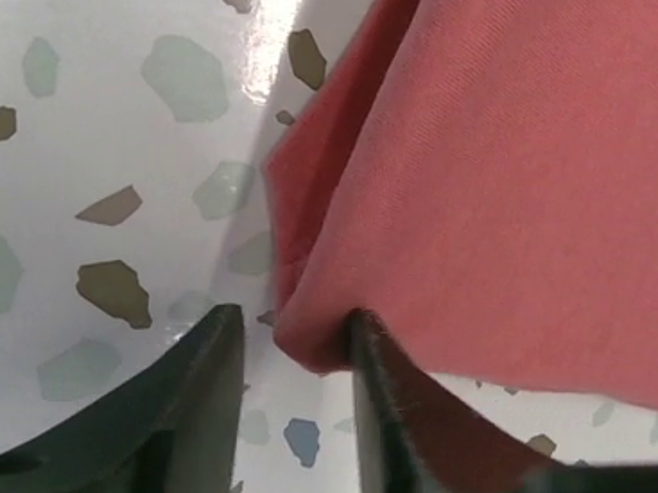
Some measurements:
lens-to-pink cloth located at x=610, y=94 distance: 17.3cm
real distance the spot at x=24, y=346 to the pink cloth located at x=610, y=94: 15.1cm
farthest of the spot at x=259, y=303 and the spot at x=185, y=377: the spot at x=259, y=303
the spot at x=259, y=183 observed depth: 16.2cm
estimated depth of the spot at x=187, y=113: 15.1cm
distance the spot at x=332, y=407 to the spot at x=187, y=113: 8.7cm
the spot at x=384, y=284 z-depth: 16.2cm
